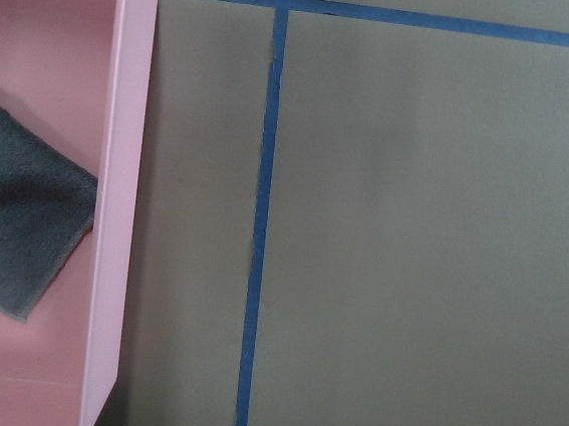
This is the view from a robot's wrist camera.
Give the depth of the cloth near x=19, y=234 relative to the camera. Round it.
About 34cm
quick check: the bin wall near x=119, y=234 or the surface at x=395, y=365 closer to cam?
The bin wall near x=119, y=234
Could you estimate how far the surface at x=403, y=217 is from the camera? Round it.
About 36cm
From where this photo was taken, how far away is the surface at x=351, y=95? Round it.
About 35cm
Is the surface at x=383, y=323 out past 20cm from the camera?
Yes
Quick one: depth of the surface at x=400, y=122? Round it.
About 36cm
